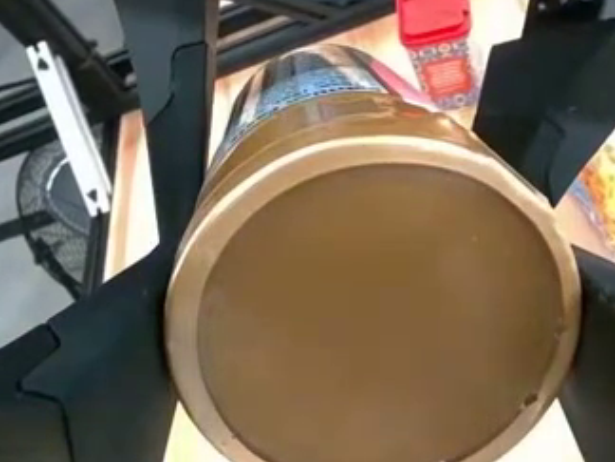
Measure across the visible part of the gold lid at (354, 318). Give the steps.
Real span ≈ 5.7 cm
Endpoints: (168, 327), (577, 308)
Span in the image = sqrt((577 - 168)^2 + (327 - 308)^2) = 409 px
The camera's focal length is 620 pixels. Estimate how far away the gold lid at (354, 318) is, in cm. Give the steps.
Depth = focal length * real span / span in the image = 620 * 5.7 / 409 = 8.6 cm
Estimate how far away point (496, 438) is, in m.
0.09
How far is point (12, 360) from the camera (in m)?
0.07
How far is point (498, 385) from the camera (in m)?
0.09
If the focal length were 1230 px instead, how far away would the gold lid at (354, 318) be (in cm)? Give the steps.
Depth = focal length * real span / span in the image = 1230 * 5.7 / 409 = 17.1 cm
